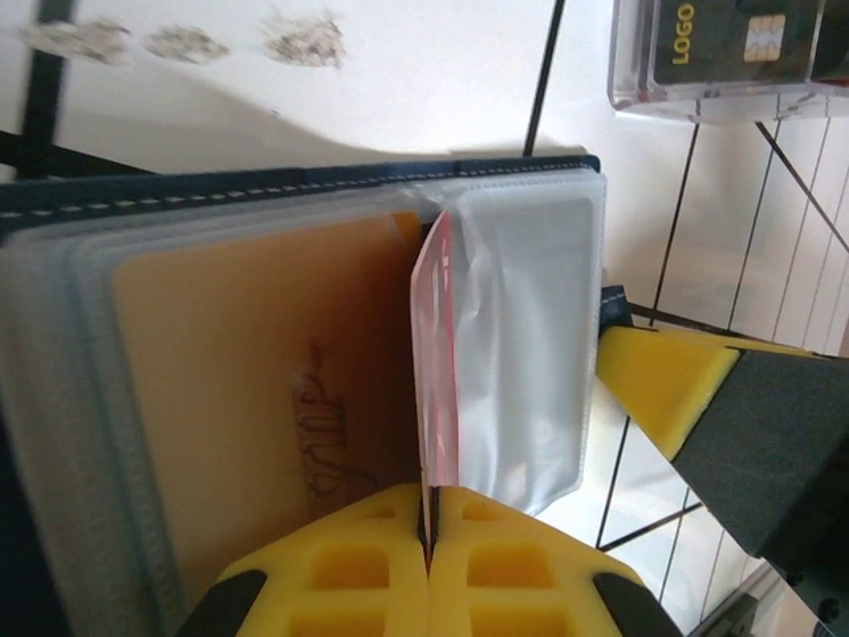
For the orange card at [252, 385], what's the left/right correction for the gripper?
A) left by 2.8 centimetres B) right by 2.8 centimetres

A)

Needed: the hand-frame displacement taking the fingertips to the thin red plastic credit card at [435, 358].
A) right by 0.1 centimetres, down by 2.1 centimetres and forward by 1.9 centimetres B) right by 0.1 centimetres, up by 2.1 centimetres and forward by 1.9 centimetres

B)

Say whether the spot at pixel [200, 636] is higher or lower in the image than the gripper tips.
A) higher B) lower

B)

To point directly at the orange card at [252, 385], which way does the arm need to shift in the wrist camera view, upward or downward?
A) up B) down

A)

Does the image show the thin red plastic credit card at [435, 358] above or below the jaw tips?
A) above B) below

A)

